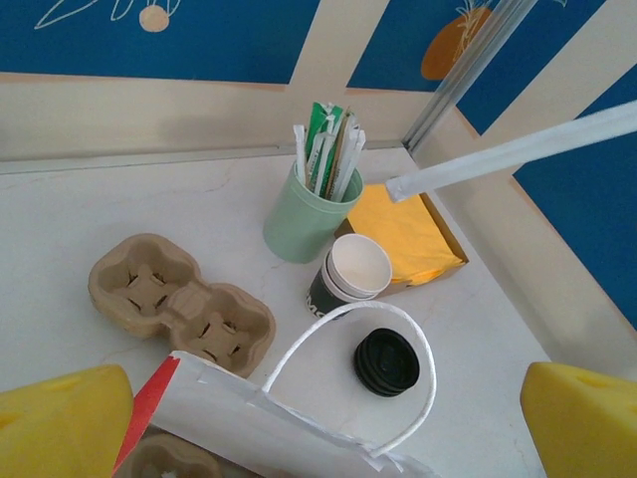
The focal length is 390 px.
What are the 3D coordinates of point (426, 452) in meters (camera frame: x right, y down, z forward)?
(0.148, 0.295, 0.535)

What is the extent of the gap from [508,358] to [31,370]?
70.3 cm

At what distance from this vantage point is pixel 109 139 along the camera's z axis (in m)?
0.612

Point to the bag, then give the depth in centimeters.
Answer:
(259, 423), 30.6 centimeters

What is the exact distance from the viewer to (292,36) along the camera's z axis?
60.1 cm

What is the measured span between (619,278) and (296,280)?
56.2cm

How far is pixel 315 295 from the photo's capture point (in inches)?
21.81

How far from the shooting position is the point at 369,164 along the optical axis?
85.3 centimetres

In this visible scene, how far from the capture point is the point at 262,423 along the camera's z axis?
0.305 metres

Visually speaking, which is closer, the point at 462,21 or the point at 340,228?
the point at 340,228

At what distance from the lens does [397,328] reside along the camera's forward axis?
635mm

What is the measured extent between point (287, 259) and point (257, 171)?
0.615 ft

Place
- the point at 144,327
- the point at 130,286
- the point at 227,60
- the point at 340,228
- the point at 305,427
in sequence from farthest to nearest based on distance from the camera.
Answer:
the point at 340,228
the point at 227,60
the point at 130,286
the point at 144,327
the point at 305,427

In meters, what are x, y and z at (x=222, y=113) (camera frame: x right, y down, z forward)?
(-0.165, -0.214, 0.668)

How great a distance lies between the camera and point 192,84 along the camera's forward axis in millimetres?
596

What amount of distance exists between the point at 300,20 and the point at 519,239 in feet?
1.971

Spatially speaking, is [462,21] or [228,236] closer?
[228,236]

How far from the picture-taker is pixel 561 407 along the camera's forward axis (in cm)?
7.9
